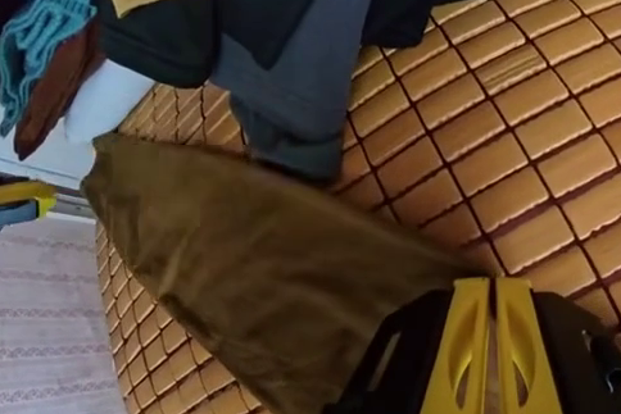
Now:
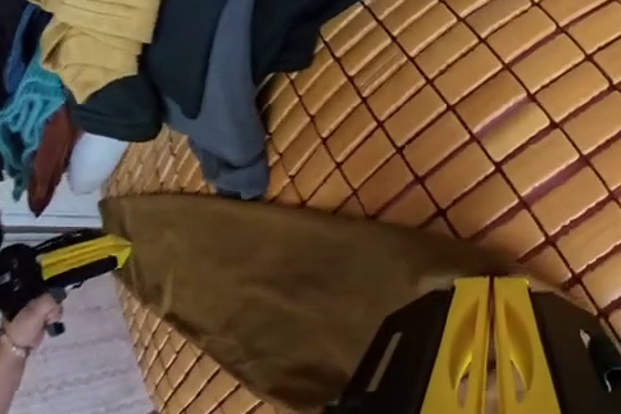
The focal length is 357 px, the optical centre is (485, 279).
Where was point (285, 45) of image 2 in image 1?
[408, 11]
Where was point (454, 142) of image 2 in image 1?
[600, 170]
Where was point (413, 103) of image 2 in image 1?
[554, 116]
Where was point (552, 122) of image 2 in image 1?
out of view
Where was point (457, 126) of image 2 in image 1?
[604, 152]
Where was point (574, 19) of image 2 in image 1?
out of view
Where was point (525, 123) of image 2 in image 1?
out of view
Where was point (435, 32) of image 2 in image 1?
[580, 47]
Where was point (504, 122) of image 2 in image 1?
out of view
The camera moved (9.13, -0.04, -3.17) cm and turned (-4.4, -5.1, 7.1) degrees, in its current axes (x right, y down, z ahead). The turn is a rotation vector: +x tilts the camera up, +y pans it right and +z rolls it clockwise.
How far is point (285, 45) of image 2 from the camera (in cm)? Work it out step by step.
In image 1: (408, 11)
Lens distortion: too large to triangulate
Depth by eye: about 20.0 cm
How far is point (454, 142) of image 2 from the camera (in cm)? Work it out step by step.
In image 1: (600, 170)
Lens distortion: small
Without the rotation = (600, 170) rotated by (4.4, 5.1, -7.1) degrees = (623, 119)
Shift in x = 623 - 454 = 169 px
Pixels from centre = 623 - 485 = 138 px
Depth = (focal length * move right - pixels from centre * move ahead) / shift = (357 * 9.13 - 138 * (-3.17)) / 169 = (3259.41 - (-437.46)) / 169 = 3696.87 / 169 = 21.9 cm
